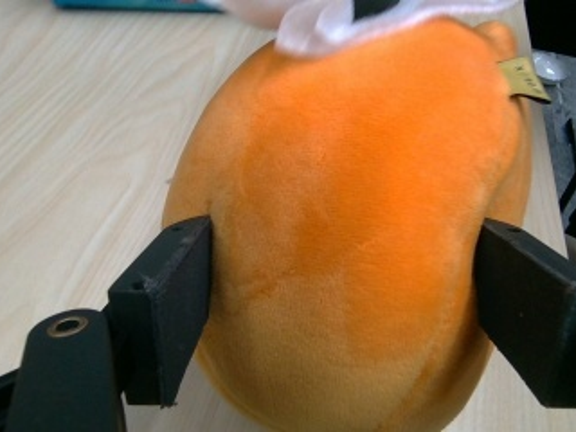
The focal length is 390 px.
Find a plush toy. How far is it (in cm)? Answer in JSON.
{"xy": [355, 157], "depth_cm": 8.1}
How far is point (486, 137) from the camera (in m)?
0.087
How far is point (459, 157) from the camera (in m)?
0.084
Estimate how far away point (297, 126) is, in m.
0.085
